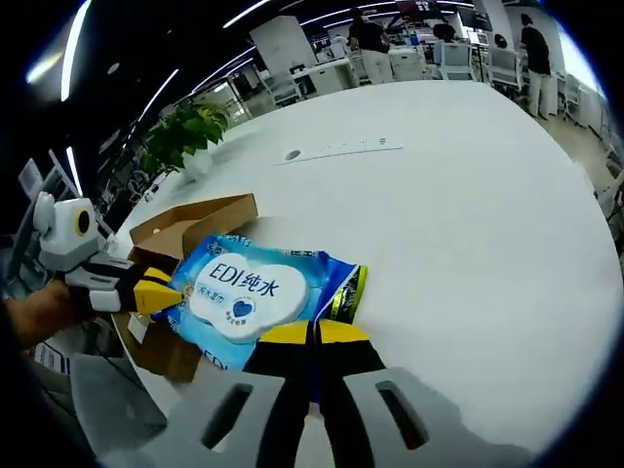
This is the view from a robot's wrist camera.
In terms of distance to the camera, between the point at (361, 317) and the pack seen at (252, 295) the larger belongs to the point at (361, 317).
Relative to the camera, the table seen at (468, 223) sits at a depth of 196 millimetres.
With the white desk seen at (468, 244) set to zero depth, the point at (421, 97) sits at 291 millimetres.
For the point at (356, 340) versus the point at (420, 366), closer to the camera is the point at (356, 340).
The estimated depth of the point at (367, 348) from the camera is 76 millimetres.
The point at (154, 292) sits 135 millimetres from the camera.
